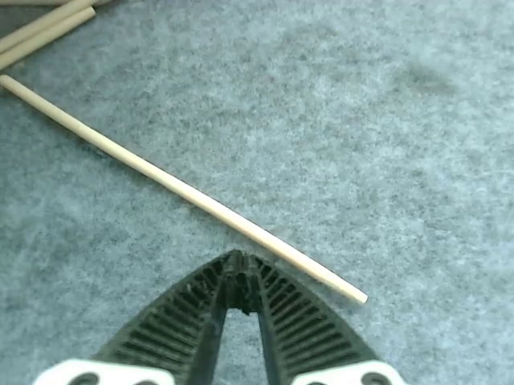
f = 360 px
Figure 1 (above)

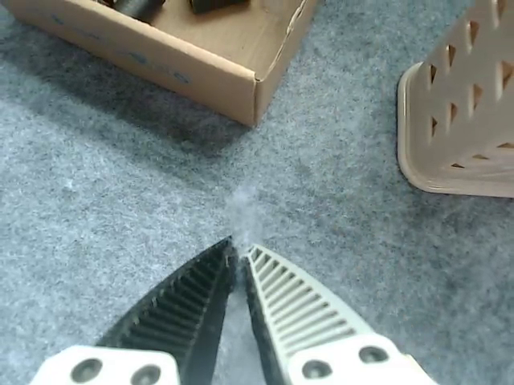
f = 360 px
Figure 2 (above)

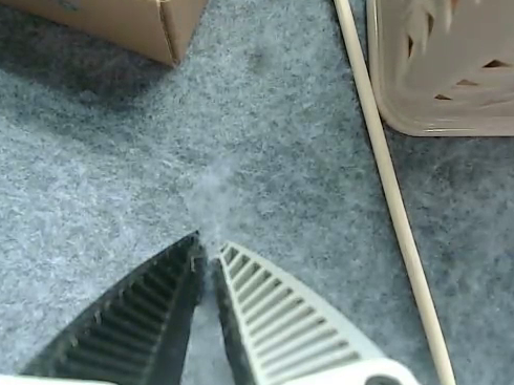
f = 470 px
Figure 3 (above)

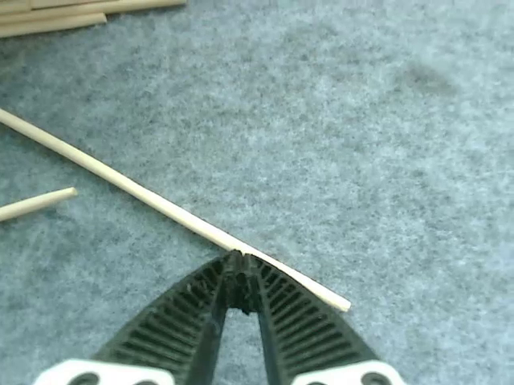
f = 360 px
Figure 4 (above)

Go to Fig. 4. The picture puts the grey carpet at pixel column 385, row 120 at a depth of 162 mm.
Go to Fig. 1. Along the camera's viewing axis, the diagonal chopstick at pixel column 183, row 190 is 155 mm out.
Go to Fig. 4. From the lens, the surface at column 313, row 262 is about 148 mm away.
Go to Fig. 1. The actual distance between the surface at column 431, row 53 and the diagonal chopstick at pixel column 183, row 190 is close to 130 mm.
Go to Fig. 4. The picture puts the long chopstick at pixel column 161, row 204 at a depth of 153 mm.
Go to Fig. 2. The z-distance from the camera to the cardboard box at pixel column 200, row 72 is 156 mm.
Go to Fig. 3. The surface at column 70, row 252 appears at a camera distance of 175 mm.
